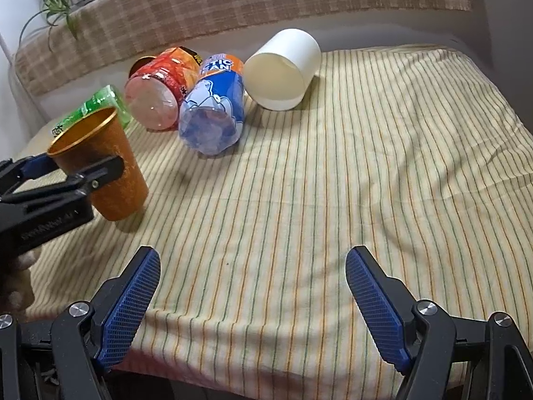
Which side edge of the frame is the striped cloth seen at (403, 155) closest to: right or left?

Right

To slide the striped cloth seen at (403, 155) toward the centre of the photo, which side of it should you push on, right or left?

Right

